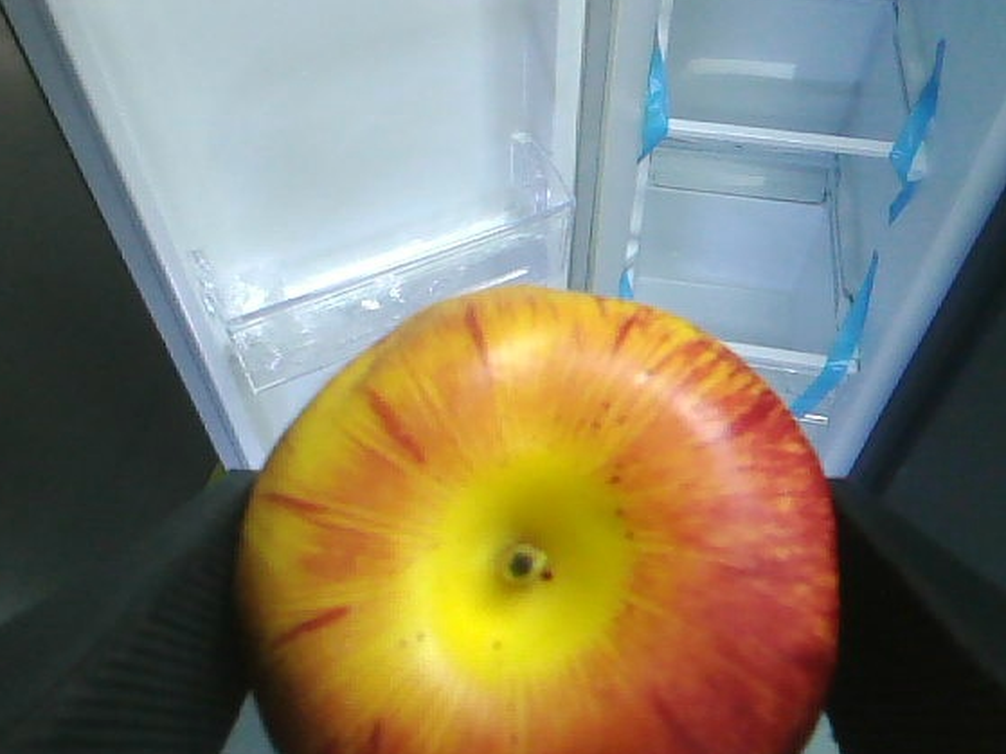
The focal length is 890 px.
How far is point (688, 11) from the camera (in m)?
1.213
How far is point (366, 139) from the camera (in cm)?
64.2
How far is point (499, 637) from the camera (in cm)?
9.1
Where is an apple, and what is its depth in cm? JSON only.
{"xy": [537, 551], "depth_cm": 9.4}
